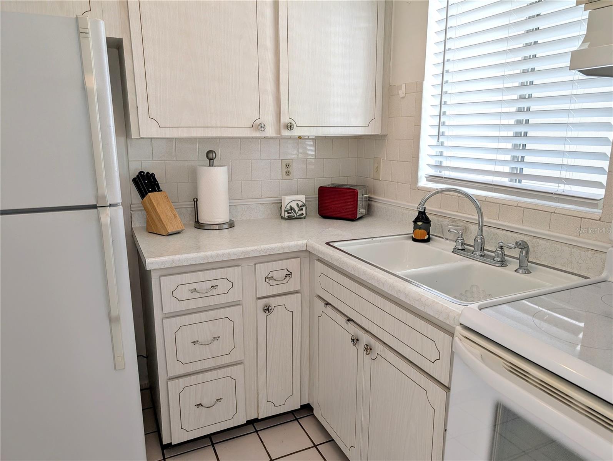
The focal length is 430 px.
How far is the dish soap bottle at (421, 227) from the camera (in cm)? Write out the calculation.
Endpoints: (422, 208), (421, 242)
True size ≈ 15.3 cm
Size in the image = √((422 - 421)² + (242 - 208)²) = 34 px
Depth = focal length × true size / size in the image = 430 × 15.3 / 34 = 193.5 cm
